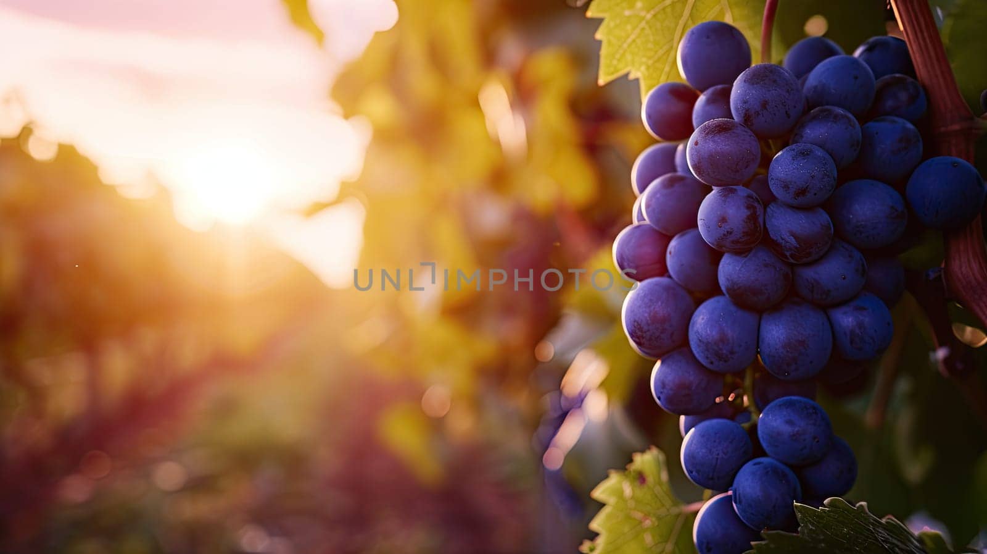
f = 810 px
how far is the single round grape at [656, 316] from pixel [834, 343] in real life
(Unit: meters)
Answer: 0.039 m
Between pixel [762, 388] and pixel [958, 267], how far is it? (Unit: meters)
Answer: 0.048 m
At what distance from the camera does the single round grape at [656, 316] appear? (Unit: meters)
Answer: 0.179 m
What's the depth of pixel [958, 267] in this frame? (Unit: meters)
Answer: 0.171 m
Which is closest to the camera between pixel [834, 343] and pixel [805, 12]?
Answer: Pixel [834, 343]
Pixel [762, 388] — depth? (Unit: meters)
Answer: 0.187 m
